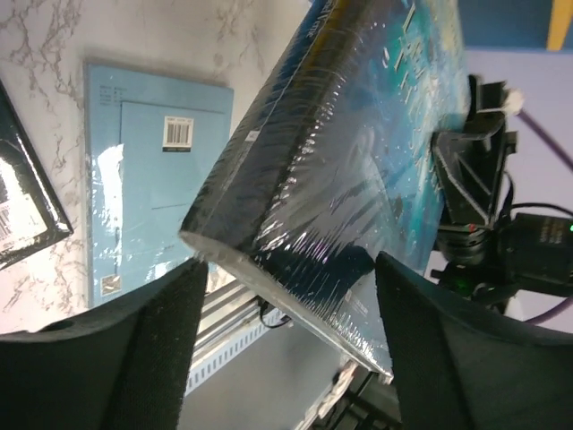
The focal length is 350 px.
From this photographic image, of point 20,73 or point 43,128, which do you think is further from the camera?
point 43,128

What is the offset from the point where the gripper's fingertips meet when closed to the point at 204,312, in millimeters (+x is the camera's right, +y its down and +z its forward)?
(-112, 106, 307)

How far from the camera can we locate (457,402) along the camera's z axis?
74 mm

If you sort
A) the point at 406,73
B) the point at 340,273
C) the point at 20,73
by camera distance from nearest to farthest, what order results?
the point at 340,273 → the point at 406,73 → the point at 20,73

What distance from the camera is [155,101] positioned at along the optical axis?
303 mm

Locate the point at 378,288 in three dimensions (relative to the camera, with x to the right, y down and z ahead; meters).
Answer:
(0.035, 0.029, 0.142)

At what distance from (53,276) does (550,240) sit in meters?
0.41

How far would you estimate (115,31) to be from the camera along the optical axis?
0.894 ft

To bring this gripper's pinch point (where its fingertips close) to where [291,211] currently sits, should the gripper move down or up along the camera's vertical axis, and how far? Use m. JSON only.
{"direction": "up", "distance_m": 0.020}

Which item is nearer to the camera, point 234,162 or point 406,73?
point 234,162

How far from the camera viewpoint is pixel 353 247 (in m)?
0.13

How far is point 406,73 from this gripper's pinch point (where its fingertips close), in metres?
0.10

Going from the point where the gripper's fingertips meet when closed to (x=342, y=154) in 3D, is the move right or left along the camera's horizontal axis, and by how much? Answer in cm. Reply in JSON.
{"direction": "right", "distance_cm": 1.8}

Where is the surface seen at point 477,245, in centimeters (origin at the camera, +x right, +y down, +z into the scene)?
(16.7, 2.6, 31.4)

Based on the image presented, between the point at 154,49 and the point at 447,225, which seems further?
the point at 154,49

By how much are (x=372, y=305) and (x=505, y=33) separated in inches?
18.25

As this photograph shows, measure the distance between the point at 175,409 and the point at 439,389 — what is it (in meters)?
0.08

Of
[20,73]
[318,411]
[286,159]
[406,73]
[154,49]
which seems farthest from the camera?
[318,411]

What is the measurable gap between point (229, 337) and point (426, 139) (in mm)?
427

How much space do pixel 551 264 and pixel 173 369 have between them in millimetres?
301

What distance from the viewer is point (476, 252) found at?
1.055ft

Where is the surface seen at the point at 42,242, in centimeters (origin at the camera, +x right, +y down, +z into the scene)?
(-18.3, 1.9, 25.5)

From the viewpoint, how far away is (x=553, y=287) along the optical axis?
29.7 centimetres

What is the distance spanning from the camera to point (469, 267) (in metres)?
0.35

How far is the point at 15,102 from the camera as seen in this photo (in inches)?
9.28

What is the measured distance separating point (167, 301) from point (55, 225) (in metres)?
0.21

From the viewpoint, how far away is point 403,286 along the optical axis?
4.28 inches
